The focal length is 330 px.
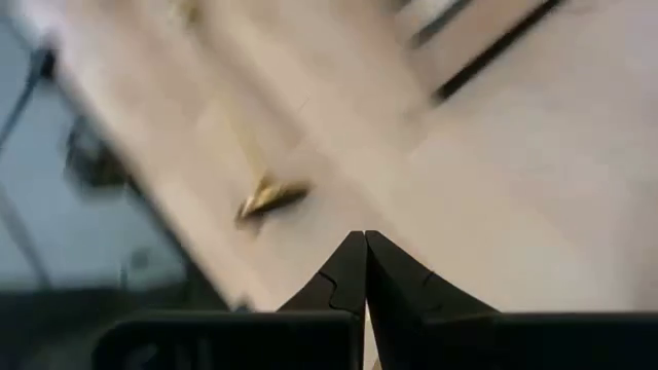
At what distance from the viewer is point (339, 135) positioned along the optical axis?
0.959 ft

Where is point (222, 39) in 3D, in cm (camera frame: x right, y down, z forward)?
(-10.8, -14.8, 33.0)

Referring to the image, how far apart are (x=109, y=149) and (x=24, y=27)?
0.822 feet

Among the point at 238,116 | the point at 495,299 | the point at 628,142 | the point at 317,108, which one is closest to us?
the point at 628,142

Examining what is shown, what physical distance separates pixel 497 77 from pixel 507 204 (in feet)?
0.308

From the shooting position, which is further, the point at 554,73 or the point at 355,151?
the point at 355,151

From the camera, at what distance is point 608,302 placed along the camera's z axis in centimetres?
22.8

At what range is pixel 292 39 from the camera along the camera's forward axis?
30.2cm

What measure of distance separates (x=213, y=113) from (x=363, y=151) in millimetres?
165

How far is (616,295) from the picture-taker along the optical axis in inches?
8.91

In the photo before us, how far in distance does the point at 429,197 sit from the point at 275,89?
17.2cm

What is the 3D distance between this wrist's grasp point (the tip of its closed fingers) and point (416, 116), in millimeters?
185

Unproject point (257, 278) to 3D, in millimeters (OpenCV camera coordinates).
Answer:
(-74, 92, 336)

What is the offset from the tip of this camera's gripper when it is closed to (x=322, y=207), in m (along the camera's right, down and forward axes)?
(-0.018, 0.000, 0.194)

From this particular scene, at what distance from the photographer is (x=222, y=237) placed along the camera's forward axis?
34.9 centimetres

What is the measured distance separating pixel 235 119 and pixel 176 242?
157 mm

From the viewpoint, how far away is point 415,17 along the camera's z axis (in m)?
0.262

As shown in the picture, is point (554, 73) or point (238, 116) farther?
point (238, 116)

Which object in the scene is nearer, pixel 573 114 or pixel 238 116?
pixel 573 114

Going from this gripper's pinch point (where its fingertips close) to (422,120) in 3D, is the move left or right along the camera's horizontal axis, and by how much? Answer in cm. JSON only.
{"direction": "right", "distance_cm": 6.2}

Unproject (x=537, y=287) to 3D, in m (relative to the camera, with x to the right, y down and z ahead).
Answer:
(0.153, 0.074, 0.244)

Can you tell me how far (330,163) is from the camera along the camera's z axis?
298 millimetres

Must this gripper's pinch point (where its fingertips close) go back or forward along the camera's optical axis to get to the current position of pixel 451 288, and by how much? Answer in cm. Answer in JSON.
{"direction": "back", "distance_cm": 4.2}

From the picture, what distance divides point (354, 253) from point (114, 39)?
44.0cm

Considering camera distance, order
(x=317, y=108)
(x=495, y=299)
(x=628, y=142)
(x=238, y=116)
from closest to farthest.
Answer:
(x=628, y=142)
(x=495, y=299)
(x=317, y=108)
(x=238, y=116)

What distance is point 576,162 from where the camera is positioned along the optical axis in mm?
229

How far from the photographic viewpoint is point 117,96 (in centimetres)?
39.1
